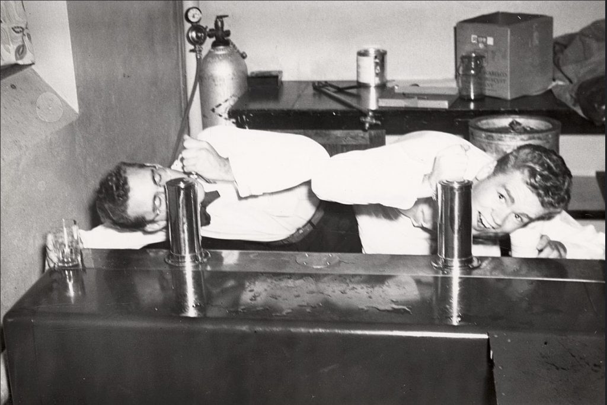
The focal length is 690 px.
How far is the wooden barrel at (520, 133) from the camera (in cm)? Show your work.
Edge pixels: (468, 138), (560, 131)
Physical size: about 33.2 cm
Size in pixels = sqrt((560 - 468)^2 + (138 - 131)^2) = 92 px
Distance from the camera = focal length * physical size / size in pixels = 690 * 33.2 / 92 = 249.0 cm
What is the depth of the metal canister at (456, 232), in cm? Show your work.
Edge pixels: (447, 181), (456, 269)
Physical size: about 16.8 cm
Size in pixels = sqrt((456 - 447)^2 + (269 - 181)^2) = 88 px
Distance from the camera = focal length * physical size / size in pixels = 690 * 16.8 / 88 = 131.7 cm
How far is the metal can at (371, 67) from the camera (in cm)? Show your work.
Edge pixels: (371, 47), (371, 87)
Physical size: about 18.9 cm
Size in pixels = 87 - 47 = 40 px
Distance from the camera = focal length * physical size / size in pixels = 690 * 18.9 / 40 = 326.0 cm
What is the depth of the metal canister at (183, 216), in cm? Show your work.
Edge pixels: (184, 177), (186, 266)
Physical size: about 17.8 cm
Size in pixels = sqrt((186 - 184)^2 + (266 - 177)^2) = 89 px
Distance from the camera = focal length * physical size / size in pixels = 690 * 17.8 / 89 = 138.0 cm
